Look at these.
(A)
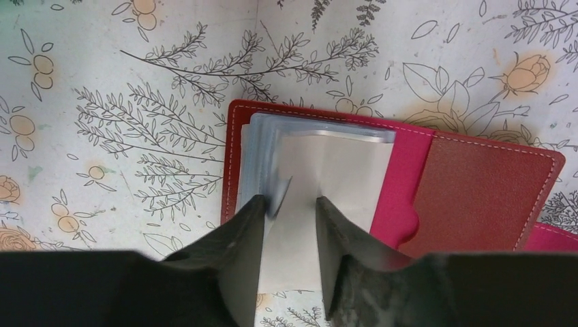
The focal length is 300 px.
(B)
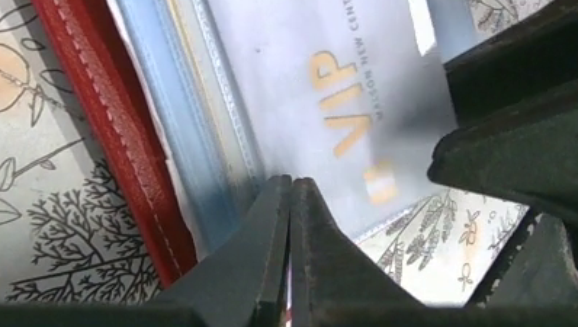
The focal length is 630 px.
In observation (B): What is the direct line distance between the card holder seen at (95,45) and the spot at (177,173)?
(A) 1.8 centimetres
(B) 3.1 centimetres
(B)
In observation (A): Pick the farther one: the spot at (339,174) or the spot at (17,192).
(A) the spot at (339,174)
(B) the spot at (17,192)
(B)
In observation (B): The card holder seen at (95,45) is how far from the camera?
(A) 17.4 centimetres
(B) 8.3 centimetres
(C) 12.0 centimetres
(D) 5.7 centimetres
(C)
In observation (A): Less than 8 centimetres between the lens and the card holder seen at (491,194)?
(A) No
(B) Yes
(A)
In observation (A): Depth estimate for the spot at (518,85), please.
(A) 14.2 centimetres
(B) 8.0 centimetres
(A)
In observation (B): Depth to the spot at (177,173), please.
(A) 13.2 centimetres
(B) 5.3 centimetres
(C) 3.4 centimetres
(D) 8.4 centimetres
(A)
